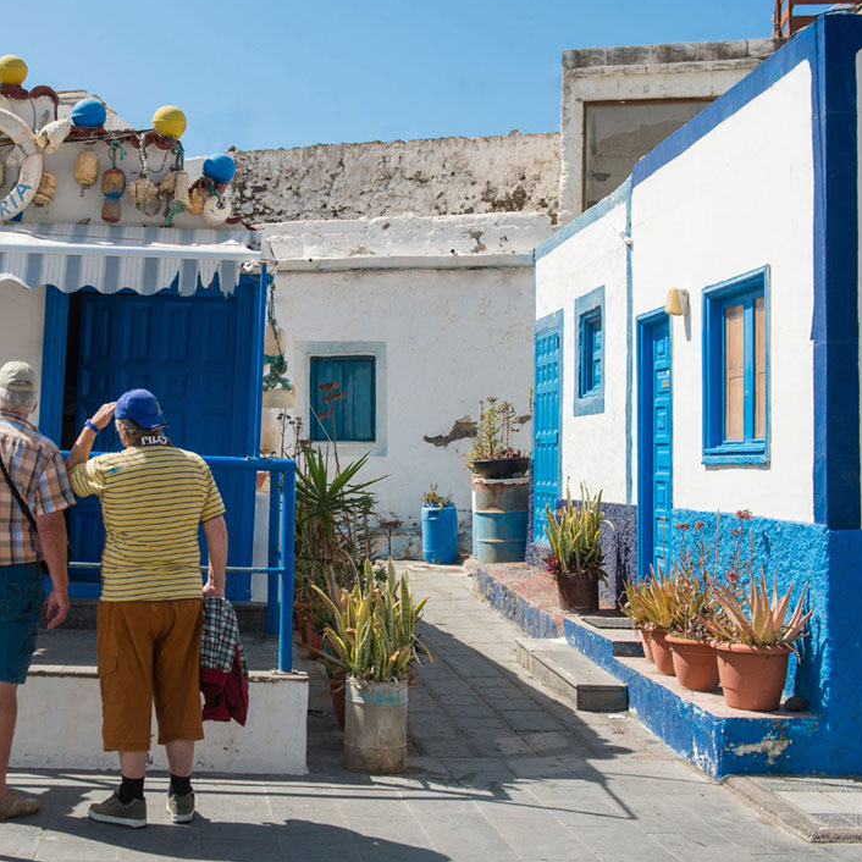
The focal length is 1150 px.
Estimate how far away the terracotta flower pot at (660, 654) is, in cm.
650.8
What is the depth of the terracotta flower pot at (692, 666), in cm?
604.7
